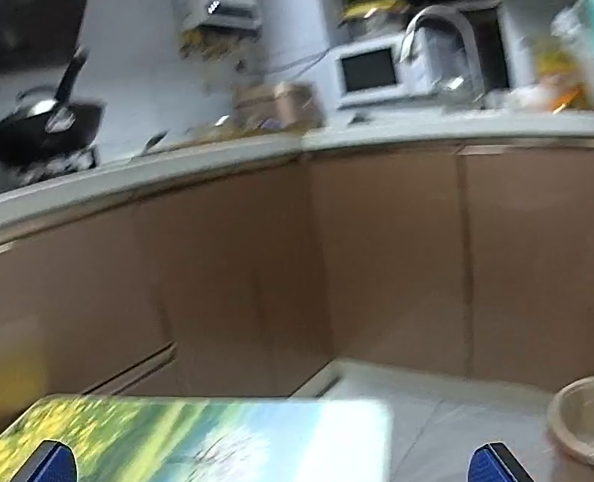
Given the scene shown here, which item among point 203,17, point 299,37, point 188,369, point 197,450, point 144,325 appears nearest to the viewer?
point 197,450

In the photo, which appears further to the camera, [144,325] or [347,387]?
[347,387]

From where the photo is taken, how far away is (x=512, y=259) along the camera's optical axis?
3.463ft

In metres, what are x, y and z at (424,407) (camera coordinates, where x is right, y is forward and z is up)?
(0.379, 1.249, -0.476)

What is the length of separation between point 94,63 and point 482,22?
55.23 inches

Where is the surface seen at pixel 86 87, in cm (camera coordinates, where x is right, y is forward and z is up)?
(-67.4, 134.7, 53.0)

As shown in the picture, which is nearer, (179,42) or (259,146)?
(259,146)

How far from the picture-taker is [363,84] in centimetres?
171.5

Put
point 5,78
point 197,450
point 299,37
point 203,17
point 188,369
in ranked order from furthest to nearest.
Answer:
point 299,37, point 203,17, point 5,78, point 188,369, point 197,450

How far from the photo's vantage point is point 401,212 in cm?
120.4

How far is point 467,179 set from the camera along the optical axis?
1.078m

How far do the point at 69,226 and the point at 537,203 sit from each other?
99.7 centimetres

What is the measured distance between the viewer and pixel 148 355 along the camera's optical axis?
2.876 feet

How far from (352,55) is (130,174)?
1.182 meters

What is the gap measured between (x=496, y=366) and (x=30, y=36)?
159.6 cm

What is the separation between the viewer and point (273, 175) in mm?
1209

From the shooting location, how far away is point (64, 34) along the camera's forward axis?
1151 millimetres

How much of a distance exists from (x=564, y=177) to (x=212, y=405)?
35.22 inches

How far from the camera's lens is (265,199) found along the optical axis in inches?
46.60

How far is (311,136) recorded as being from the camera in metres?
1.287

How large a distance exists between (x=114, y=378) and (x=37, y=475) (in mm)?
809

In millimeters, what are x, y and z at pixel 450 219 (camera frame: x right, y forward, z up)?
(390, 1130, 63)

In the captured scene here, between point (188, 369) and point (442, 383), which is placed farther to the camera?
point (442, 383)
